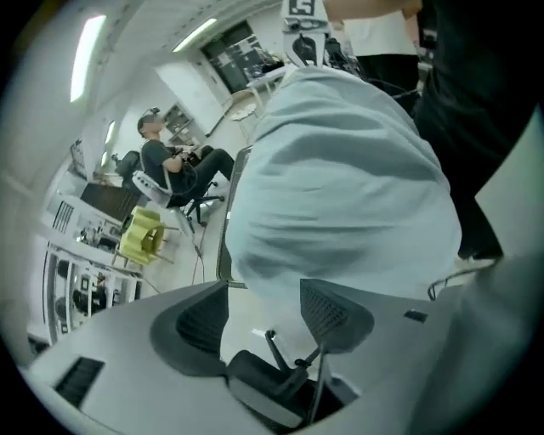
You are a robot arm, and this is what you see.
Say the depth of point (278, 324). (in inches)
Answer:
It's about 31.6 inches away.
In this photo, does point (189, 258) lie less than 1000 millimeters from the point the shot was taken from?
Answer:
no
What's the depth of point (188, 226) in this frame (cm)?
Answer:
Roughly 114.6 centimeters.
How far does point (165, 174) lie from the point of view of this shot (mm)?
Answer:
861 millimeters.
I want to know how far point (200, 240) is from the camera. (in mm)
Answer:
Close to 1452 millimeters.
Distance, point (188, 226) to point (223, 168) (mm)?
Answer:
That's roughly 669 millimeters.
